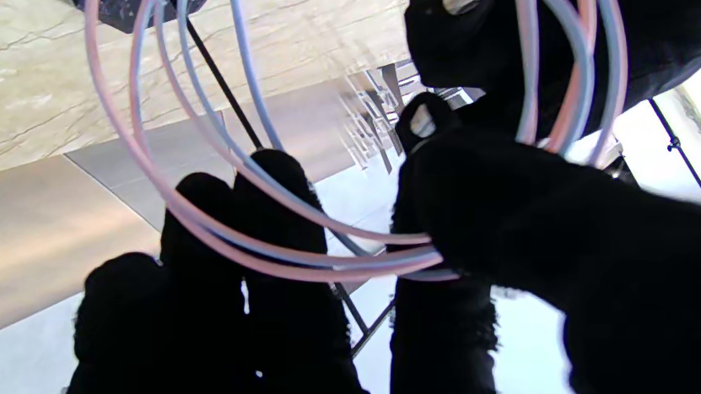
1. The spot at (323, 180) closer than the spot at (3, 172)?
Nope
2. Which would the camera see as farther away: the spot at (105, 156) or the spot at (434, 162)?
spot at (105, 156)
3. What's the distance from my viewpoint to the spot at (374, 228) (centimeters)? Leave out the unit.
77.3
